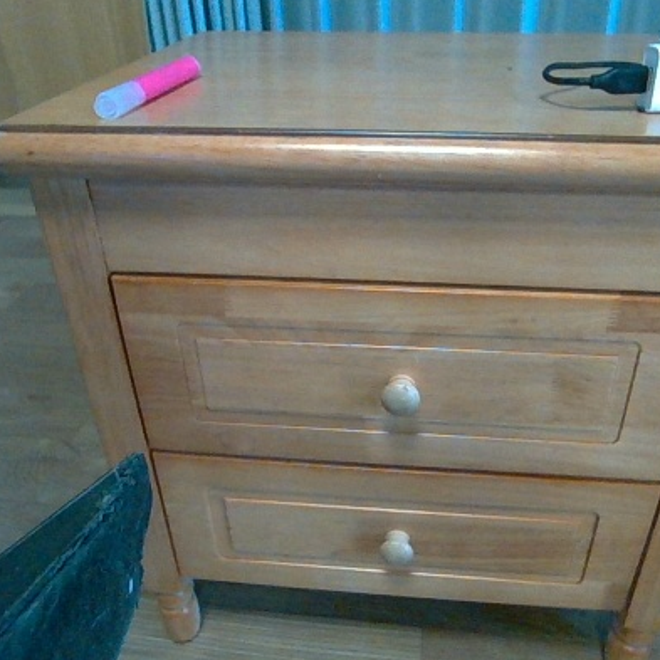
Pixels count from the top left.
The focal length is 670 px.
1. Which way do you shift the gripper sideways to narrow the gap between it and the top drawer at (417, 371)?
Right
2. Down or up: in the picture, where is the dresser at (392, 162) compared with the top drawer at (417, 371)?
Up
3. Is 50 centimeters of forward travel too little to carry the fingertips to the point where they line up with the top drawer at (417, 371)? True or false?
False
